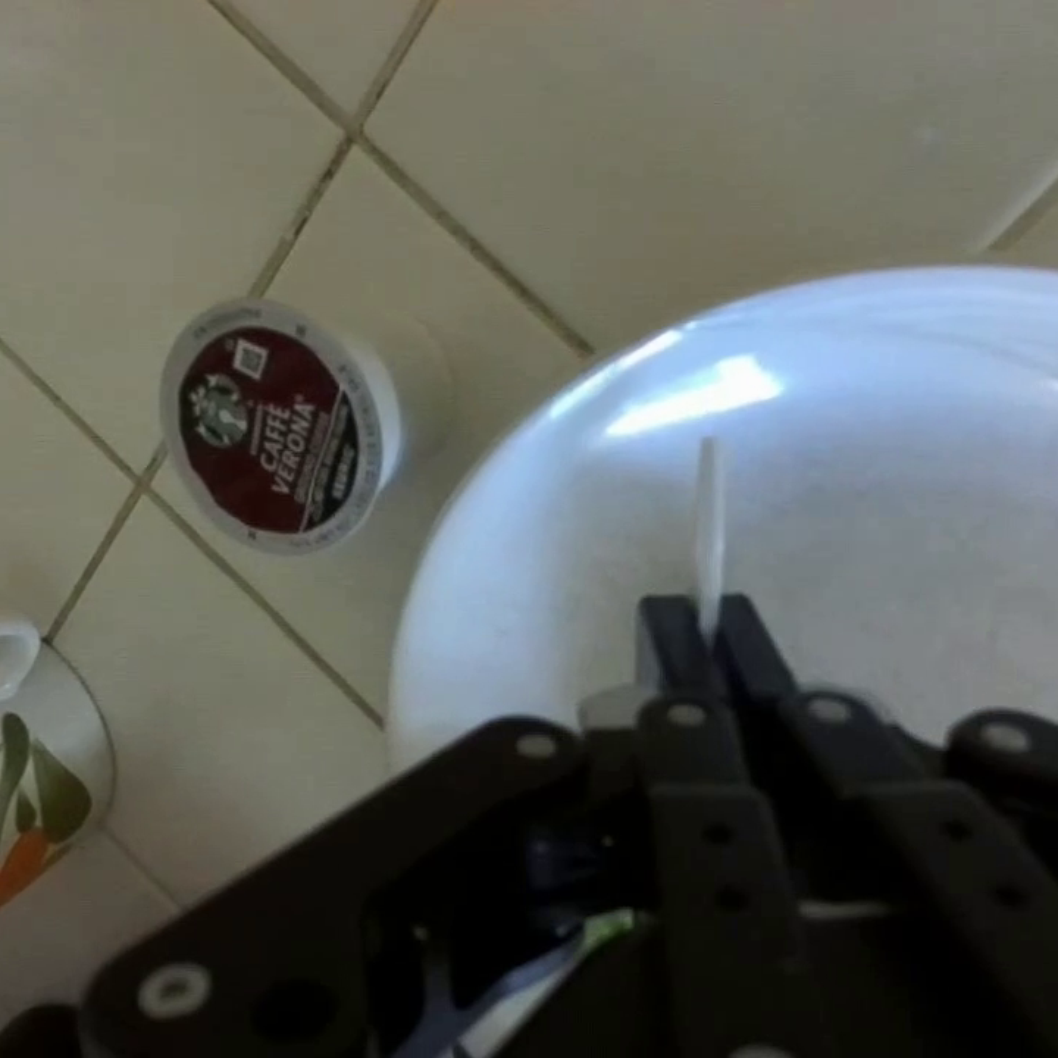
Operator: Could you tell me whether the coffee pod would fit into a gap 11 cm wide? Format: JSON
Robot: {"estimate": true}
Operator: In this picture, how far from the camera is the coffee pod? In centimeters, please. Format: JSON
Robot: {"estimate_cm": 20.4}
